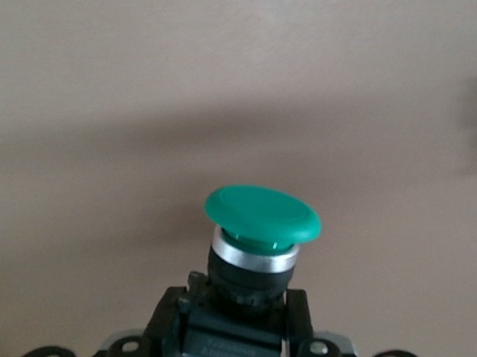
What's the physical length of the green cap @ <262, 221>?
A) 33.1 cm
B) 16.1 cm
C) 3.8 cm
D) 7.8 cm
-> C)
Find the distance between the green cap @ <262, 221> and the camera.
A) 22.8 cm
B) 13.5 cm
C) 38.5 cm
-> B)
